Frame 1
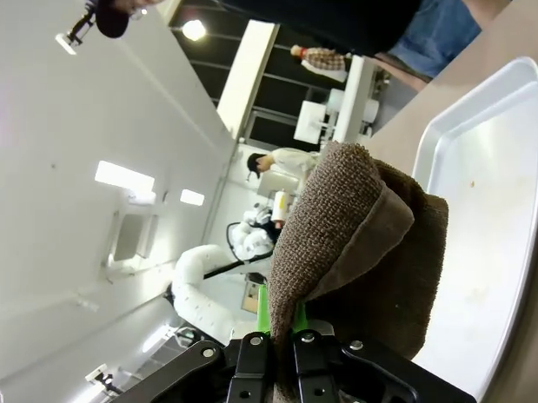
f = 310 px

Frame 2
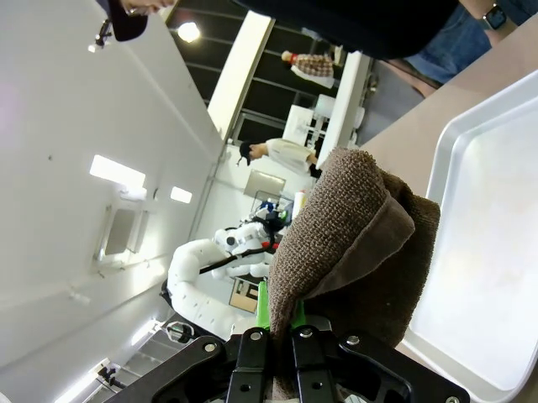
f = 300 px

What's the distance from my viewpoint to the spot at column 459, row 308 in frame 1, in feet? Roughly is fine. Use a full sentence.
From the look of it, the spot at column 459, row 308 in frame 1 is 1 foot from the camera.

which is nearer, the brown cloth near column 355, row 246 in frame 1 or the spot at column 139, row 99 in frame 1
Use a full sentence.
Depth-wise, of the brown cloth near column 355, row 246 in frame 1 and the spot at column 139, row 99 in frame 1, the nearer is the brown cloth near column 355, row 246 in frame 1.

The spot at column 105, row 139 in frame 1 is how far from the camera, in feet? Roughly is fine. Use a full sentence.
Measured from the camera, the spot at column 105, row 139 in frame 1 is 8 feet away.

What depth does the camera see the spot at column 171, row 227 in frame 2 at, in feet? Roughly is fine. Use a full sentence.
The camera is separated from the spot at column 171, row 227 in frame 2 by 15 feet.

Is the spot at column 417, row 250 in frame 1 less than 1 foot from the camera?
Yes.

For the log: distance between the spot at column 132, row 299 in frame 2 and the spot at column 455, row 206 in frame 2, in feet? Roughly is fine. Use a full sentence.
Measured in 3D, the distance from the spot at column 132, row 299 in frame 2 to the spot at column 455, row 206 in frame 2 is 14 feet.

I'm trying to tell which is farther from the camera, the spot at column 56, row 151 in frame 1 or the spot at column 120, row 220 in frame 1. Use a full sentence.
Of the spot at column 56, row 151 in frame 1 and the spot at column 120, row 220 in frame 1, the more remote from the camera is the spot at column 120, row 220 in frame 1.

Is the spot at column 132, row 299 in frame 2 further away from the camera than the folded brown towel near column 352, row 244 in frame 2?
Yes.

